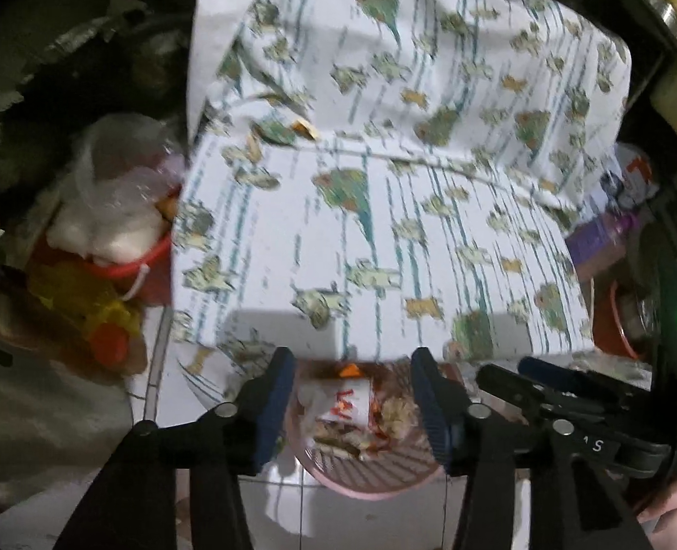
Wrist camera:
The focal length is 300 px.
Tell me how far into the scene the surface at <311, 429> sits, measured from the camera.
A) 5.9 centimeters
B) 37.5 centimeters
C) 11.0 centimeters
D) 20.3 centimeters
B)
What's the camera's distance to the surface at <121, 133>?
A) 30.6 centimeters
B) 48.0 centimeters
A)
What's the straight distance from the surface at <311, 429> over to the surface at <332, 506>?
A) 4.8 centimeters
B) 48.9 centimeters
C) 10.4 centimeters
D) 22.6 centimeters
D)
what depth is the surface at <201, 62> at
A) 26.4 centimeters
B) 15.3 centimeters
A)
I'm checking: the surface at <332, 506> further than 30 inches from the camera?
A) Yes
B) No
B)
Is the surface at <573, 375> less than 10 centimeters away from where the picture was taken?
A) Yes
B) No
B)
